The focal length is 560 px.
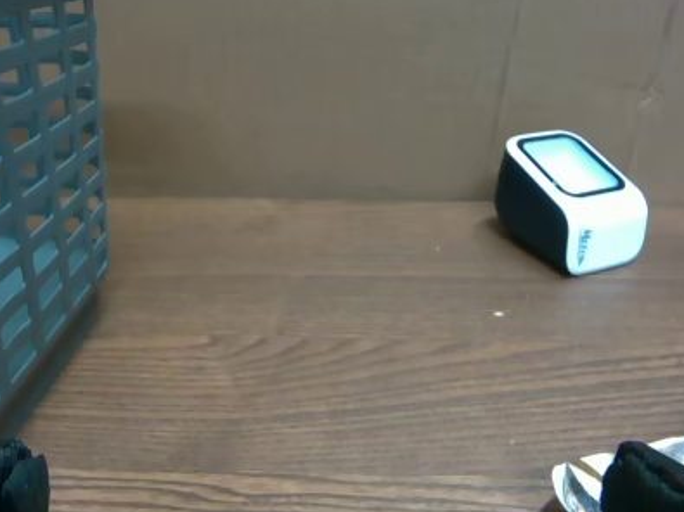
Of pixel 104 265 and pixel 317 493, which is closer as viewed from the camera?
pixel 317 493

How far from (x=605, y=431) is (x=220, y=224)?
0.384 m

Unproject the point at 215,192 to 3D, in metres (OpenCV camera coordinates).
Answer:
(-0.144, -0.071, 0.634)

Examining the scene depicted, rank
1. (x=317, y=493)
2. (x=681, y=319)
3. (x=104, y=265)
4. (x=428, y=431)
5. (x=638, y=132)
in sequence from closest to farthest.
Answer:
(x=317, y=493), (x=428, y=431), (x=104, y=265), (x=681, y=319), (x=638, y=132)

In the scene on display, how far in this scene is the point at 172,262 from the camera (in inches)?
19.39

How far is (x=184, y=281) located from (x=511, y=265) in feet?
0.933

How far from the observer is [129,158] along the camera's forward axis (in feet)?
2.019

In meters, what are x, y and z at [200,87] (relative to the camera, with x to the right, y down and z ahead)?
(-0.148, -0.174, 0.579)

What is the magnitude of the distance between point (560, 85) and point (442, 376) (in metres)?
0.356

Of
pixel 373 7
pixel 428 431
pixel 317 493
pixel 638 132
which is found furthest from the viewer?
pixel 638 132

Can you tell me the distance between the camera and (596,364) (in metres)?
0.387

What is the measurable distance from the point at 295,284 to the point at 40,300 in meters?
0.203

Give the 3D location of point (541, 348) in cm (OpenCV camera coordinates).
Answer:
(13.8, 6.5, 40.1)

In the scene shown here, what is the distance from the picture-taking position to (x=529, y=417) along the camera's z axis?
341 mm

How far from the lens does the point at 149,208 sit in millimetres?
589

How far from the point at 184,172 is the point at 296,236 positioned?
171 millimetres

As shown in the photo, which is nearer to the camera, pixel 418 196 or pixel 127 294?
pixel 127 294

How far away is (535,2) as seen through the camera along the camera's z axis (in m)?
0.542

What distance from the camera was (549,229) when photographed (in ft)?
1.610

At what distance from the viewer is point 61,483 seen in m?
0.282

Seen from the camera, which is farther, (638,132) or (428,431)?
(638,132)

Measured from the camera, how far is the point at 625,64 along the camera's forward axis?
568 mm

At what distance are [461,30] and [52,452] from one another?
49.6 centimetres
